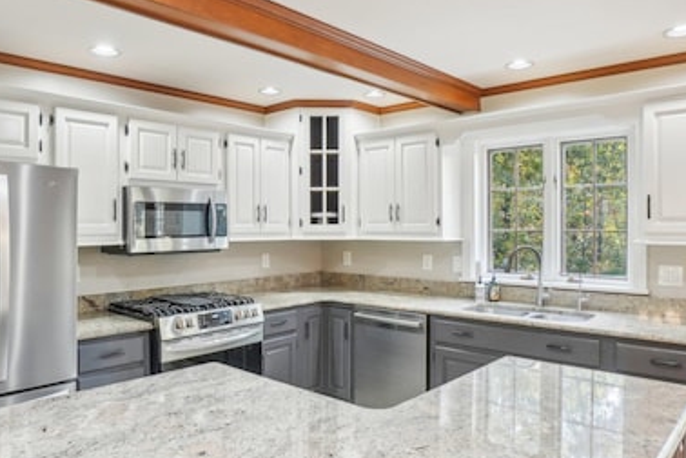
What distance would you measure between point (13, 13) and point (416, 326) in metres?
2.94

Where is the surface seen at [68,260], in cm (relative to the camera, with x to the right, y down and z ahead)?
(-137, 16, 267)

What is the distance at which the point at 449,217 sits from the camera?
4.25 metres

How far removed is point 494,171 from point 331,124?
133 cm

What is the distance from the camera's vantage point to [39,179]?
8.36ft

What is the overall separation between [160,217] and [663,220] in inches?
117

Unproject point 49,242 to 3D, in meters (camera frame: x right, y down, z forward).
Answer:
(-1.42, 0.07, 2.59)

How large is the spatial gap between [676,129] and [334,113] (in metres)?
2.34

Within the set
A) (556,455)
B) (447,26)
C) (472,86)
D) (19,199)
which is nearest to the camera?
(556,455)

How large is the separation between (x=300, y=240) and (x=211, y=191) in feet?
4.08

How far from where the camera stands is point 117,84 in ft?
12.1

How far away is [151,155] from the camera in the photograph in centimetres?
354

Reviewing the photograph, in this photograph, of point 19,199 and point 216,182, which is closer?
point 19,199

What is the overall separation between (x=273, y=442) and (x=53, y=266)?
1.81 m

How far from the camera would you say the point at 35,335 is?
8.29ft

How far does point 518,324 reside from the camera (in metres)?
3.37

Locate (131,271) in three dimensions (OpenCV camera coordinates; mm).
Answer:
(-1499, 301, 3816)

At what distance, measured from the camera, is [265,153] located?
4.29 metres

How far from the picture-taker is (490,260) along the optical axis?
4.28 m

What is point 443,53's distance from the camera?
11.0ft

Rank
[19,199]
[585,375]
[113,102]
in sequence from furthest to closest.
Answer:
[113,102]
[19,199]
[585,375]

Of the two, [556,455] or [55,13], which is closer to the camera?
[556,455]

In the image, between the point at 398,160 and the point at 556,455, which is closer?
the point at 556,455
